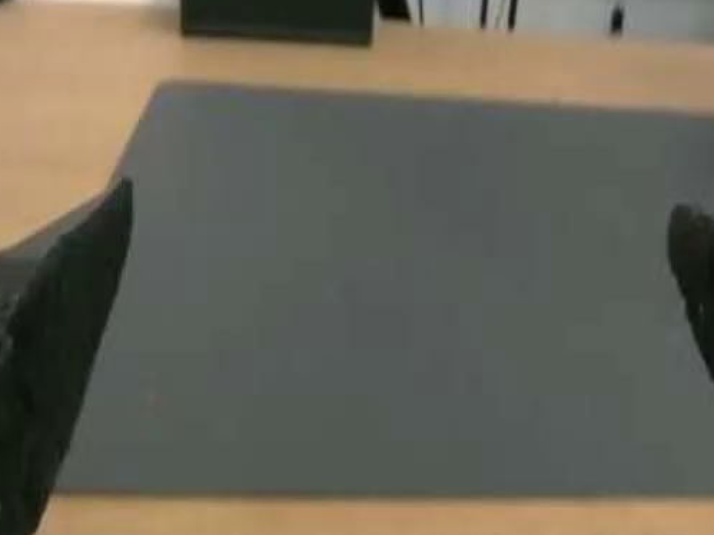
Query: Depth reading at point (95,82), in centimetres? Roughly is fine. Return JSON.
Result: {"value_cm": 59}
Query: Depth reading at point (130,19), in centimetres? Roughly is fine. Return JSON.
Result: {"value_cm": 76}
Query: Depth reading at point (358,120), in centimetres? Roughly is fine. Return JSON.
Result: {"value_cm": 56}
